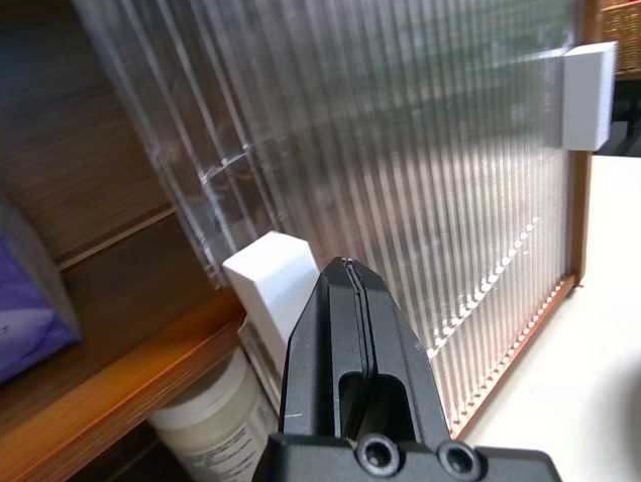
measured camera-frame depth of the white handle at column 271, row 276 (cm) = 9
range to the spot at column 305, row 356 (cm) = 7
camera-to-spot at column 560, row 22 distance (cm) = 20
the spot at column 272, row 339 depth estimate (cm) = 10
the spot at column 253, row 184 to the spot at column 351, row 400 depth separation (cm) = 4
